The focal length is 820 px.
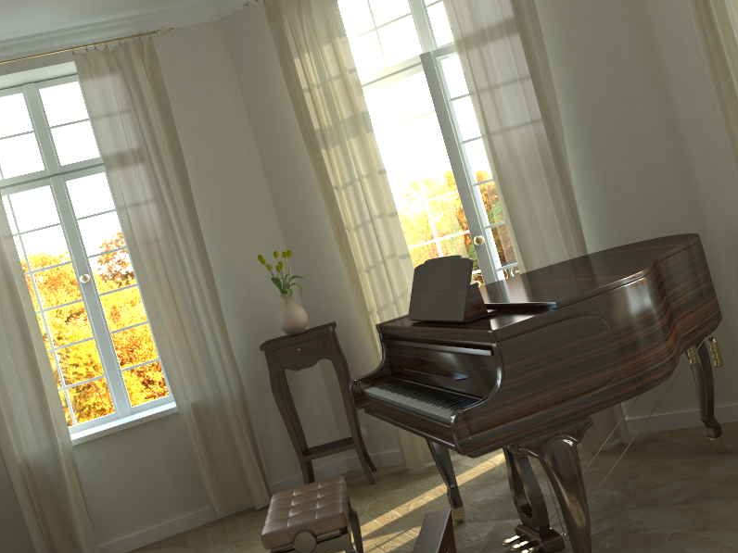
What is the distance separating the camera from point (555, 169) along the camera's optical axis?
4.94 m

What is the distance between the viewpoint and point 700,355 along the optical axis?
14.4 feet

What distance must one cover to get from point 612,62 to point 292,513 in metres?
3.16

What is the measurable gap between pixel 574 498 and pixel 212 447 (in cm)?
328

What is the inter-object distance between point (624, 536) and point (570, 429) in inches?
36.5

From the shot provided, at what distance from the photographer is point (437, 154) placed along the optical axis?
18.9 ft

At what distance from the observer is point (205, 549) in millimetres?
5259

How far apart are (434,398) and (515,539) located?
906mm

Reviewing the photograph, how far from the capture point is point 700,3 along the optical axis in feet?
13.2

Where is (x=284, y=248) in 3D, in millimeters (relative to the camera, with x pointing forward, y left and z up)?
(6097, 631, 207)

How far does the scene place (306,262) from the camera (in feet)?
19.8

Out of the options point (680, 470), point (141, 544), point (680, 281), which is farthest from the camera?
point (141, 544)

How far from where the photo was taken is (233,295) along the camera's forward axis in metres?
5.98

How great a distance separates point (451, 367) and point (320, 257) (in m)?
2.54

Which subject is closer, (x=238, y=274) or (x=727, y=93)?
(x=727, y=93)

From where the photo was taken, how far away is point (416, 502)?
502 cm

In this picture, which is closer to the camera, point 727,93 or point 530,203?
point 727,93

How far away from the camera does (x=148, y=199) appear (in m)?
5.68

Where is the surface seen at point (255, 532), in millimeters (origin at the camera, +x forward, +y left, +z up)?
(5331, 734, -1651)

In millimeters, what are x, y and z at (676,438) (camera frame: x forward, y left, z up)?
(4859, -1795, -947)

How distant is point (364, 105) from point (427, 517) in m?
4.22

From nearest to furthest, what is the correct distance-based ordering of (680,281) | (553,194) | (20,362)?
(680,281), (553,194), (20,362)

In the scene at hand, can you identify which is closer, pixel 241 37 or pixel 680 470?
pixel 680 470
